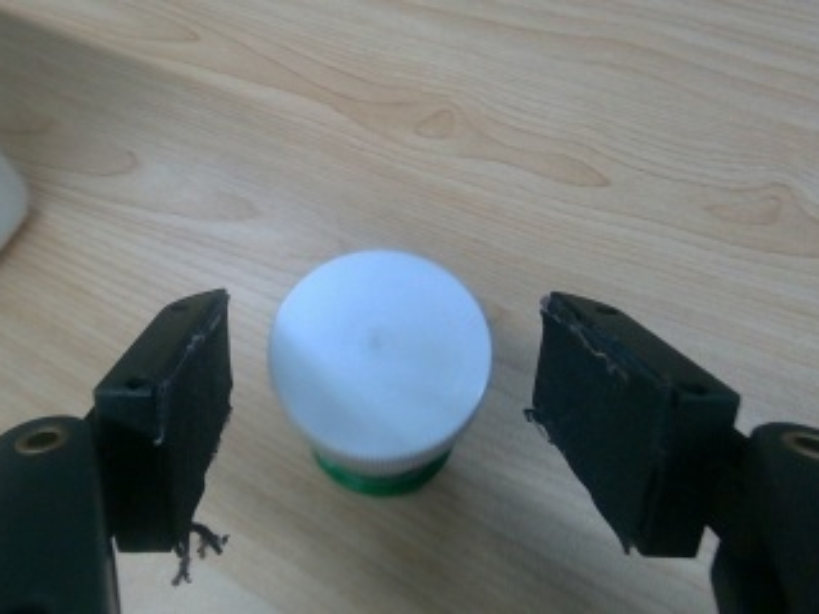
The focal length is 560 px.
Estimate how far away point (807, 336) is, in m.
0.149
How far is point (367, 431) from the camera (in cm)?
9.4
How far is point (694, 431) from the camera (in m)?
0.065
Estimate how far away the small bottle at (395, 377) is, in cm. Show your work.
True size: about 4.0 cm
Edge pixels: (282, 302), (467, 426)
Size in pixels = sqrt((467 - 282)^2 + (426 - 302)^2) = 223 px
Distance from the camera = focal length * true size / size in pixels = 560 * 4.0 / 223 = 10.0 cm
